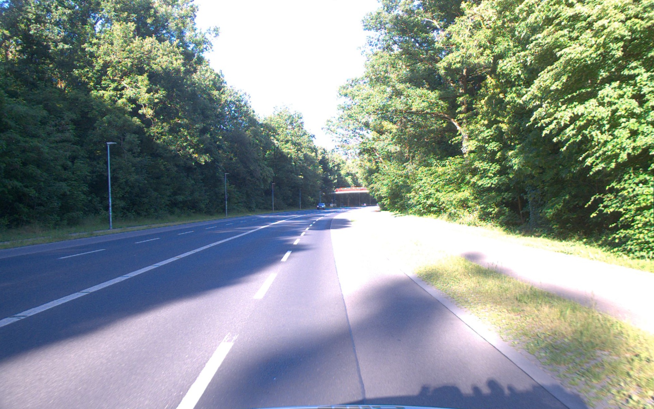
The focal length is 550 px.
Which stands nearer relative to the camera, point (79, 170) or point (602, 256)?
point (602, 256)

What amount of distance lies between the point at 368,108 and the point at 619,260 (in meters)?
28.1

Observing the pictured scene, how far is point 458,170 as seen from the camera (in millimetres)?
36701

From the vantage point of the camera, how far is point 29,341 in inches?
241

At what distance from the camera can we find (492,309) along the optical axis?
8.25 meters

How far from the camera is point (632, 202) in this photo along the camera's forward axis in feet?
44.1

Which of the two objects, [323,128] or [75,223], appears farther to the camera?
[323,128]

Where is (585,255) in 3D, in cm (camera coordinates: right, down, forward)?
(702, 144, 1523)

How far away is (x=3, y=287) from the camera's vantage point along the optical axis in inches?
393

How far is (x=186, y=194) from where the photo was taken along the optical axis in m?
60.2

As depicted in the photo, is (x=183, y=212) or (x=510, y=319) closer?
(x=510, y=319)

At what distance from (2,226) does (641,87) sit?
2923 centimetres

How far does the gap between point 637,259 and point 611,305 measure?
584cm

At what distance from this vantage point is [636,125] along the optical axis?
12.6 metres

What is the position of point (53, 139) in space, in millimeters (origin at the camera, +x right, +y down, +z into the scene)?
(-16711, -3495, 32979)

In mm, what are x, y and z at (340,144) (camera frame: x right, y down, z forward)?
(1119, -7283, 73864)

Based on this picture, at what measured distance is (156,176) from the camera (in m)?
50.5

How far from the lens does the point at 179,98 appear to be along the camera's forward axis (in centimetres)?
4710

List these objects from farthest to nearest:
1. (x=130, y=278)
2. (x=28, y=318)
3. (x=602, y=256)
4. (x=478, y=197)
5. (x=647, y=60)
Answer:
(x=478, y=197), (x=602, y=256), (x=647, y=60), (x=130, y=278), (x=28, y=318)

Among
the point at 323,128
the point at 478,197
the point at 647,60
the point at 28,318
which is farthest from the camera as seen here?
the point at 323,128

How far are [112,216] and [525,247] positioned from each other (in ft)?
89.4

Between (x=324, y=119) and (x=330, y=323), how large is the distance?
2907 inches

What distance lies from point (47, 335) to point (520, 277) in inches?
349
